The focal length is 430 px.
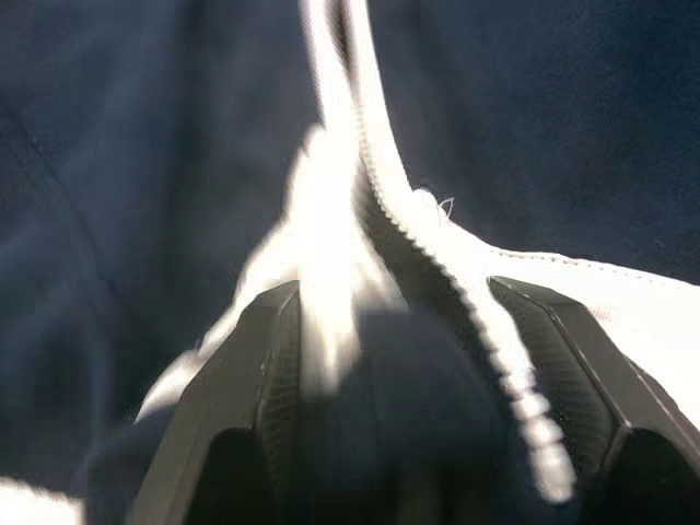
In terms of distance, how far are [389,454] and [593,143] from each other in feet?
0.324

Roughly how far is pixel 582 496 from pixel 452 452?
2.0 centimetres

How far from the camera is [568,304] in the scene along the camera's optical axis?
0.256 feet

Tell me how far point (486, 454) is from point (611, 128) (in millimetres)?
95

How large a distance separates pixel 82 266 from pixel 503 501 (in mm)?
119

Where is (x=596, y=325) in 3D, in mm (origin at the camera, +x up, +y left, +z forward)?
(-11, -43, 75)

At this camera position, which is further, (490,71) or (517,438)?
(490,71)

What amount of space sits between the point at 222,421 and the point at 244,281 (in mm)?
58

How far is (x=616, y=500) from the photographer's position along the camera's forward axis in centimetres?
6.3

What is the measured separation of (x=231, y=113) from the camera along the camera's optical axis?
0.141 meters

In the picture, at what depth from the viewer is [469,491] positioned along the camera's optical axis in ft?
0.227

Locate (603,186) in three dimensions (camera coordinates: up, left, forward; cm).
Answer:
(2.1, -6.8, 11.5)

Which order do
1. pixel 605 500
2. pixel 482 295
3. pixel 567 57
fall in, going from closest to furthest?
pixel 605 500 < pixel 482 295 < pixel 567 57

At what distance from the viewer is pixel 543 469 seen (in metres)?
0.068

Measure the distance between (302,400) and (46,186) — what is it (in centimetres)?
11.5

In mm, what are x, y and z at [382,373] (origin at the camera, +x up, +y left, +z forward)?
(-20, -6, 78)

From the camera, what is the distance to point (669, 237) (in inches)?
4.27

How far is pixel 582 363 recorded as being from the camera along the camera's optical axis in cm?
6.8

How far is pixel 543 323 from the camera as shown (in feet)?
0.253

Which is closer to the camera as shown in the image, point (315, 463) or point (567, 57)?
point (315, 463)

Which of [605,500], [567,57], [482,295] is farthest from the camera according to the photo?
[567,57]

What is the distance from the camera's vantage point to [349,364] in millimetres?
83
